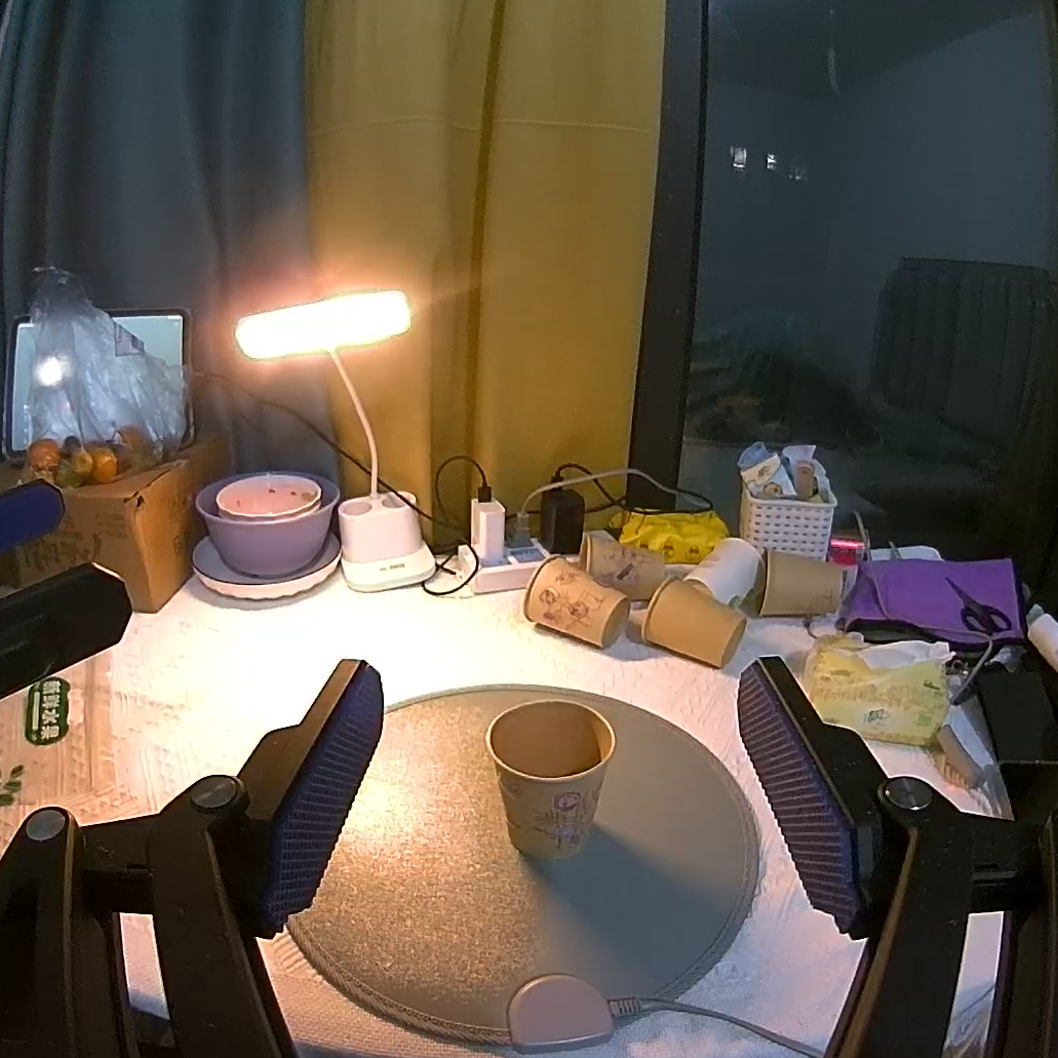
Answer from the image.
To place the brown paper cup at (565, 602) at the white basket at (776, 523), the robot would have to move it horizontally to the right in the image.
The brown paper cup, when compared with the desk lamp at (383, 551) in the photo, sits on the right.
